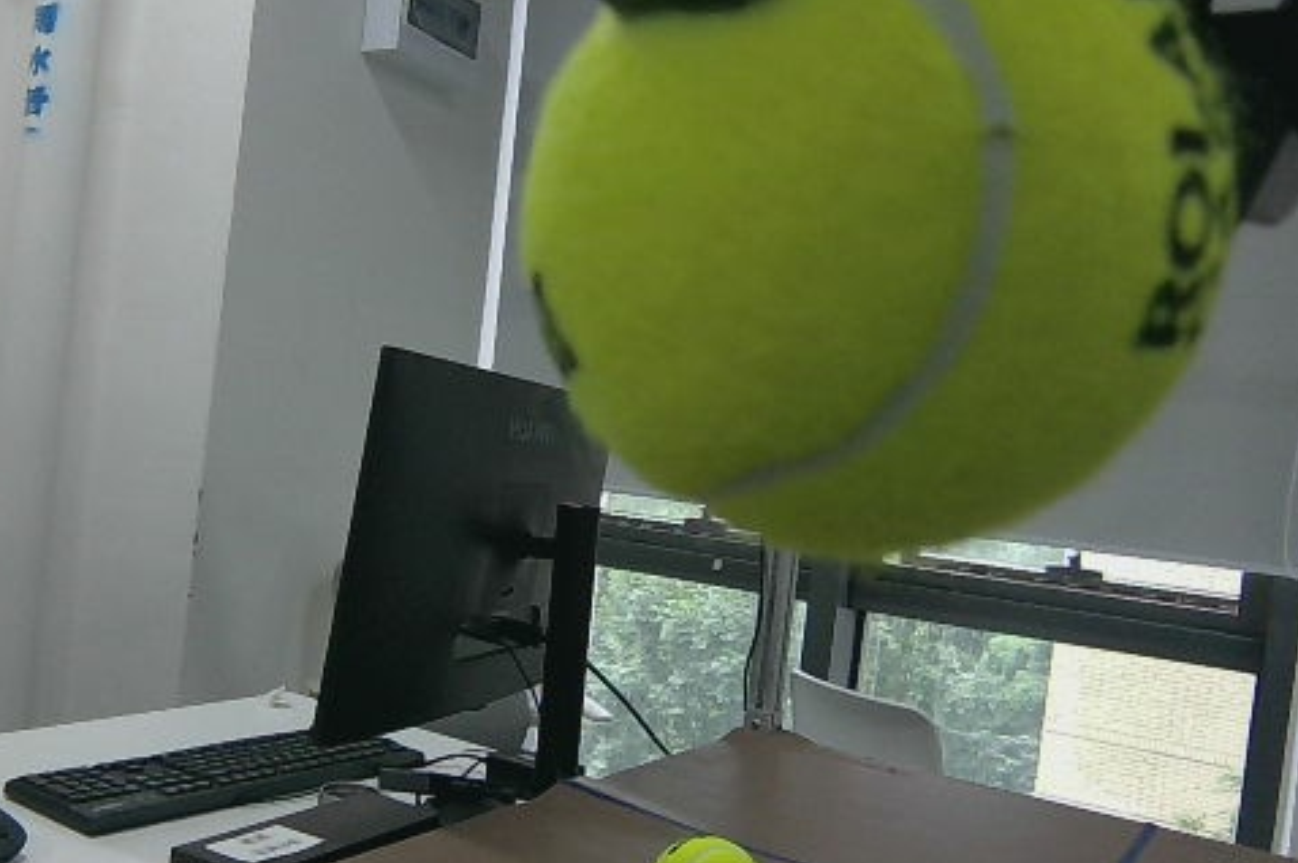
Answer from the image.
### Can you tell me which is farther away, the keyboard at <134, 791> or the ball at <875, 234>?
the keyboard

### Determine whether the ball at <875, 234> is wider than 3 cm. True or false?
true

